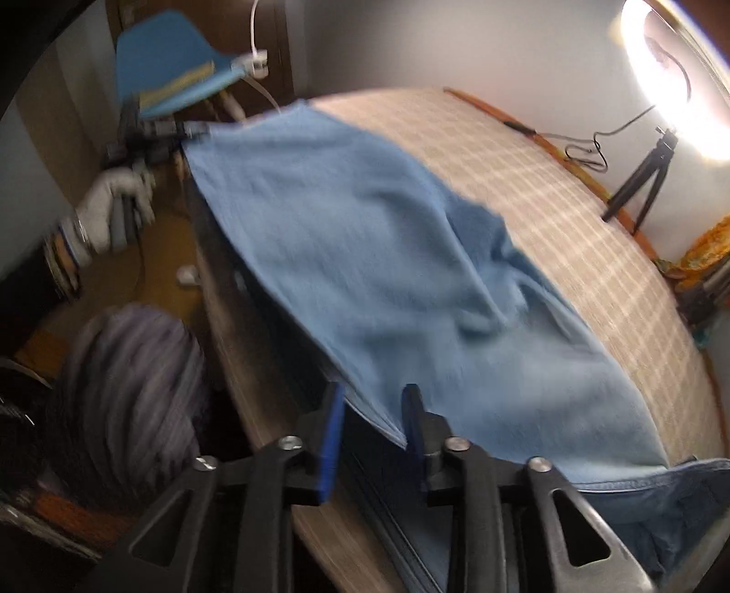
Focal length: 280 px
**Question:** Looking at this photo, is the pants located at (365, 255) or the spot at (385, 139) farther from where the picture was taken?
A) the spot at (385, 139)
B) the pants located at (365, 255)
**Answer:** A

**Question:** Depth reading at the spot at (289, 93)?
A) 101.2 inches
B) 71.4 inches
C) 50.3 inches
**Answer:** C

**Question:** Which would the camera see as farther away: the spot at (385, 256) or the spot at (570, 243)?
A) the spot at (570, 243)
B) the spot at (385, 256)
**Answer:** A

